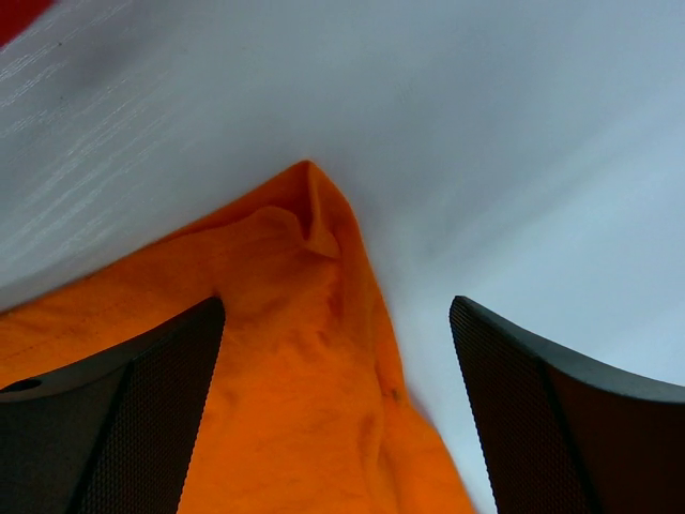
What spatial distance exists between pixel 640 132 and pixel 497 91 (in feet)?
0.222

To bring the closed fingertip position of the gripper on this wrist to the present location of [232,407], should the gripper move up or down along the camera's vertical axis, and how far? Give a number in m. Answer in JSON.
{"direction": "down", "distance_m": 0.043}

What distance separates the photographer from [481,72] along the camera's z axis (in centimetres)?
13.3

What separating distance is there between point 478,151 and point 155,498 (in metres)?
0.139

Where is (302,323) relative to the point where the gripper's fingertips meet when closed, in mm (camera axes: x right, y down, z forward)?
(-12, 7, 13)

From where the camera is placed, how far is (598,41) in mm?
138

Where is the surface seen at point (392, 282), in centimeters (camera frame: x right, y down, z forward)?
(1.9, 0.9, 16.3)

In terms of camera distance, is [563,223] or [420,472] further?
[420,472]

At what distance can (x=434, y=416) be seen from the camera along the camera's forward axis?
0.209 m

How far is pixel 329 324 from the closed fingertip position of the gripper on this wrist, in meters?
0.018

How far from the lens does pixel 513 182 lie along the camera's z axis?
15.5cm

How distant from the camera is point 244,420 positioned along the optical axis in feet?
0.589

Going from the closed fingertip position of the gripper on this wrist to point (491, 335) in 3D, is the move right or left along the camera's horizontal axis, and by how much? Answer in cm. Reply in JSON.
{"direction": "right", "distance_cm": 4.4}

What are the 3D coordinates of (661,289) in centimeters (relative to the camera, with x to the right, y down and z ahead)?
(15.8, 1.5, 20.7)

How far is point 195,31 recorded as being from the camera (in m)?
0.109

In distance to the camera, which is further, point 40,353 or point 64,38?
point 40,353

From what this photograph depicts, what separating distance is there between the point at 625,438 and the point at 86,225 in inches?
5.53

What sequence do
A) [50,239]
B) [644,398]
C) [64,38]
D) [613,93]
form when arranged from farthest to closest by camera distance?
[613,93] > [50,239] > [64,38] > [644,398]

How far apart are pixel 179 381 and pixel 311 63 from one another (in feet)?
0.313

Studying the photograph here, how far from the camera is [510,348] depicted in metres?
0.102

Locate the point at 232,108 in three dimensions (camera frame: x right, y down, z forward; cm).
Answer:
(-3.2, -4.3, 12.0)

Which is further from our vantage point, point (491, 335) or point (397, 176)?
point (397, 176)

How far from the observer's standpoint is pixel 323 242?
0.480 feet

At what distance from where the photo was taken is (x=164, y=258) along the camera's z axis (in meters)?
0.137

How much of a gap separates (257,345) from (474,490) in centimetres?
18.1

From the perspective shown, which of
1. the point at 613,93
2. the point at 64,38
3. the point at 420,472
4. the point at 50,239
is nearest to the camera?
the point at 64,38
